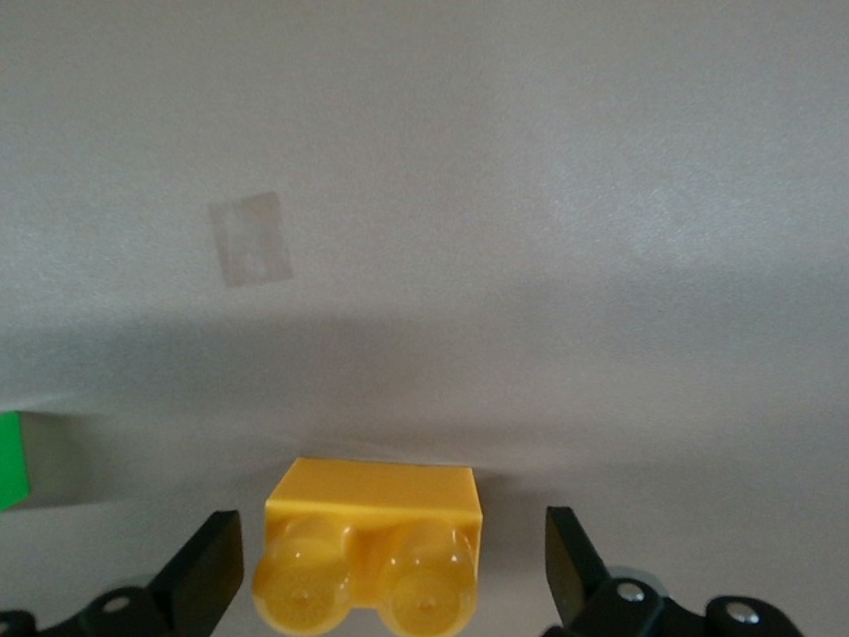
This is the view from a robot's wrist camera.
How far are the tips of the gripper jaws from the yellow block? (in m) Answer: 0.018 meters
